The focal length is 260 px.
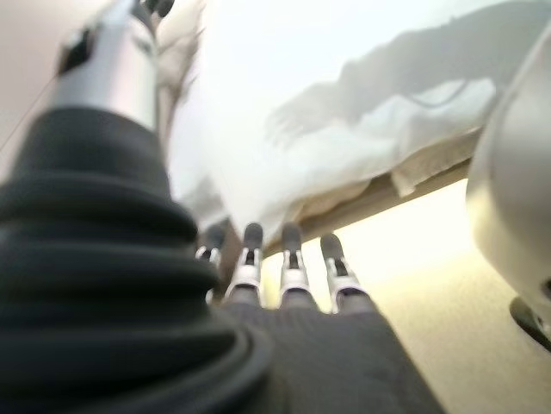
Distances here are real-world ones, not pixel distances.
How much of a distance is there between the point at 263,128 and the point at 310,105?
117mm

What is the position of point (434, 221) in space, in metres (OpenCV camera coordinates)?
(0.429, 0.024, 0.600)

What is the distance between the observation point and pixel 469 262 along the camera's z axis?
539mm

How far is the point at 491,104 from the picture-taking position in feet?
1.19

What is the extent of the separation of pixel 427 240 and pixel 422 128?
31.4cm

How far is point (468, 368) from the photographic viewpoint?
1.605 ft

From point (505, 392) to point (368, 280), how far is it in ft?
1.01

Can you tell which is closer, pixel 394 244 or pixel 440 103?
pixel 440 103

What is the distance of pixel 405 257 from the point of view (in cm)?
62.1

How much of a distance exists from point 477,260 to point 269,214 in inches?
17.64

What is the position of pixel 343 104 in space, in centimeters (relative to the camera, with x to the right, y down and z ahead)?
(14.8, -17.3, 41.4)

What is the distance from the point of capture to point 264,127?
1.747 feet

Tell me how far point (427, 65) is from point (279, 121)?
24.6 cm

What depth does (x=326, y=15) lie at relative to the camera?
425mm

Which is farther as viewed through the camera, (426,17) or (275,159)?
(275,159)

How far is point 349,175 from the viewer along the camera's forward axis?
46.1 cm

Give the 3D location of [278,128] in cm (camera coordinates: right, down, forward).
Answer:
(5.2, -16.5, 50.7)

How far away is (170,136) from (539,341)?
1186 millimetres

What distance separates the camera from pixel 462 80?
370mm

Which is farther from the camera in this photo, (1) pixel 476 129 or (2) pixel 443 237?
(2) pixel 443 237

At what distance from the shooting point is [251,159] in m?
0.57
